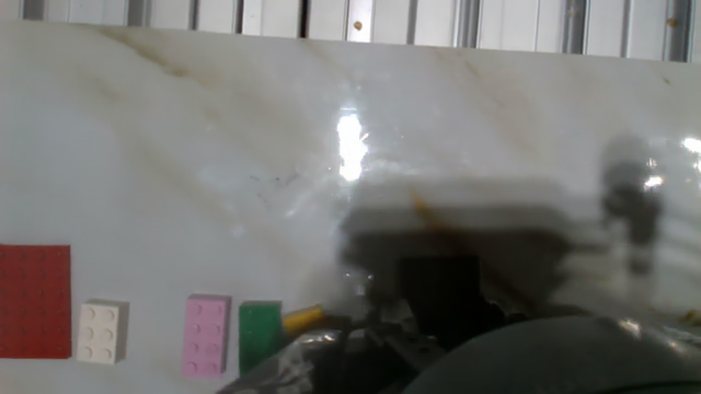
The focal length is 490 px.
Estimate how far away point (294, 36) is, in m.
0.21
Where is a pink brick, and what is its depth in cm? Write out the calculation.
Position in the image: (205, 343)
Edges: (184, 334), (227, 337)
Size in pixels = √((227 - 184)² + (337 - 334)²) = 43 px
Real size ≈ 1.8 cm
Depth = focal length × real size / size in pixels = 490 × 1.8 / 43 = 20.5 cm
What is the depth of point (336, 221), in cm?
21.1
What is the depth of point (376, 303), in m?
0.21
